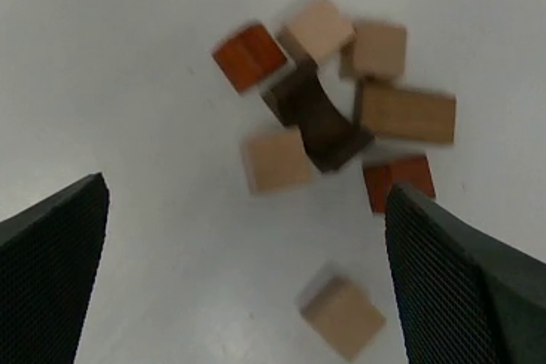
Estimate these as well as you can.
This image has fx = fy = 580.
**Which of the small tan block at (342, 314) or the tan cube at (375, 57) survives longer if the picture is cropped downward from its top?**
the small tan block

**Which direction, right or left, would you tug the tan cube at (375, 57) to get it farther from the middle of the image?**
right

**Tearing strips off a print of this image starting at its top, which of the tan cube at (375, 57) or the small tan block at (342, 314) is torn away first?**
the tan cube

